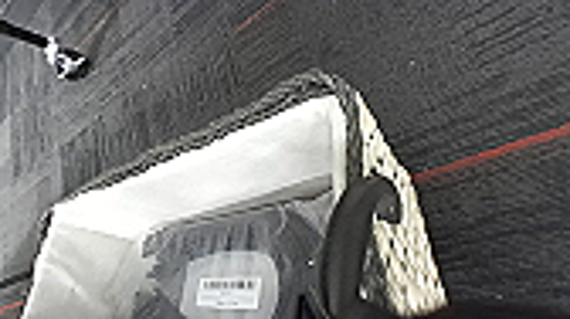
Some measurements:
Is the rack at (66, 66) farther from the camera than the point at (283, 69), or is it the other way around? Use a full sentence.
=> Depth comparison of the rack at (66, 66) and the point at (283, 69): the farther is the rack at (66, 66).
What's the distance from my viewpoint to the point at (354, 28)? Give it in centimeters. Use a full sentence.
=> The point at (354, 28) sits 38.2 cm from the camera.
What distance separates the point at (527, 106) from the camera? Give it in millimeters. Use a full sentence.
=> The distance between the lens and the point at (527, 106) is 277 mm.
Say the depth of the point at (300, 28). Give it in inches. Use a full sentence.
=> Measured from the camera, the point at (300, 28) is 16.9 in away.
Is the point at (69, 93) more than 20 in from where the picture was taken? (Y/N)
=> Y
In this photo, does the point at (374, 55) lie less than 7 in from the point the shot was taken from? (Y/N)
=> N
